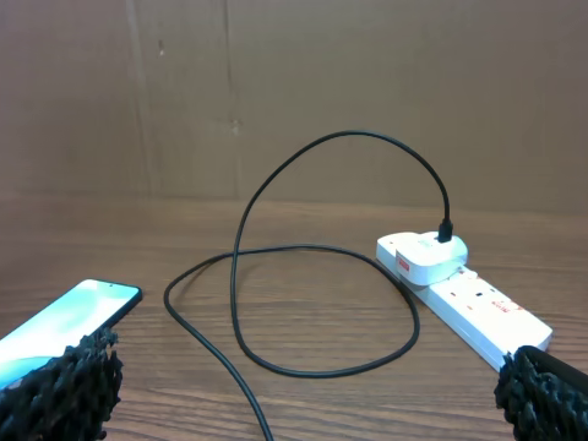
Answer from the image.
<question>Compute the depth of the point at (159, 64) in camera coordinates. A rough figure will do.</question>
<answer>59 centimetres</answer>
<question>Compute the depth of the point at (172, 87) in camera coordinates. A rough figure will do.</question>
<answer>60 centimetres</answer>
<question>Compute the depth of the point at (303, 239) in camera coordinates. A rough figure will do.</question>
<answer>53 centimetres</answer>
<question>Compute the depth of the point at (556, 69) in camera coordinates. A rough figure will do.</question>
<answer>51 centimetres</answer>
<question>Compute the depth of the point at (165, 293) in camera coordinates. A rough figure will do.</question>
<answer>38 centimetres</answer>
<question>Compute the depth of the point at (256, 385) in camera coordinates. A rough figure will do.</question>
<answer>32 centimetres</answer>
